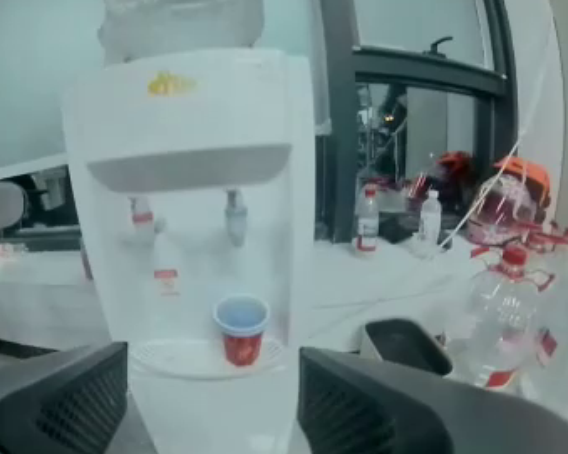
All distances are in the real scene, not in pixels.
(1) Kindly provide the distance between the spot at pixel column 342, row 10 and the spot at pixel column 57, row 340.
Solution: They're about 1.587 m apart.
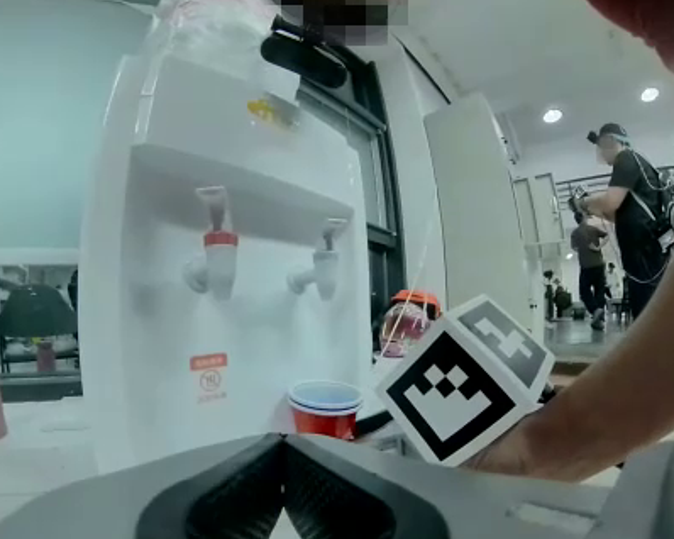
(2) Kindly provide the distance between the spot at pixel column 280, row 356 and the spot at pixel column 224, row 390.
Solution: They're about 0.068 m apart.
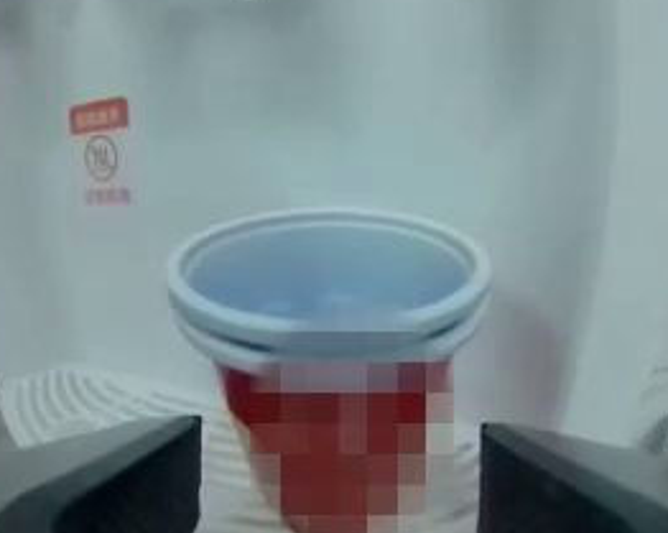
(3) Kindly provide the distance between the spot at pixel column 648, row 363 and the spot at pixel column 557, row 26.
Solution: They're about 0.104 m apart.
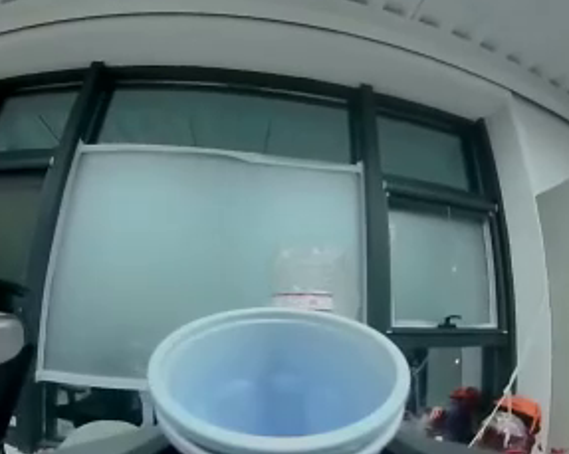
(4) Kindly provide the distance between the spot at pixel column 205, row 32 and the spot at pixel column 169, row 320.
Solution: They're about 1.571 m apart.
